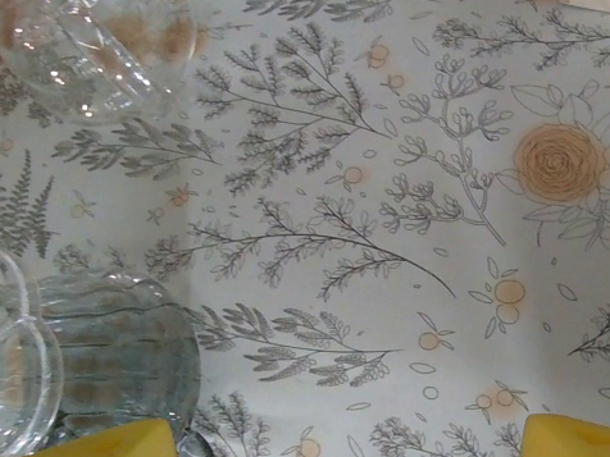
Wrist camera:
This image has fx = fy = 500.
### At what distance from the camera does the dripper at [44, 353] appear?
around 16 centimeters

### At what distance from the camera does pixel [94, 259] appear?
around 28 centimeters

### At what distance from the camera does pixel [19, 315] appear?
around 17 centimeters

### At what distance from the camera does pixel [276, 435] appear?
around 23 centimeters

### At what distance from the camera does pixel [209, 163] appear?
around 28 centimeters

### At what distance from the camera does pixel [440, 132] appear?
around 25 centimeters

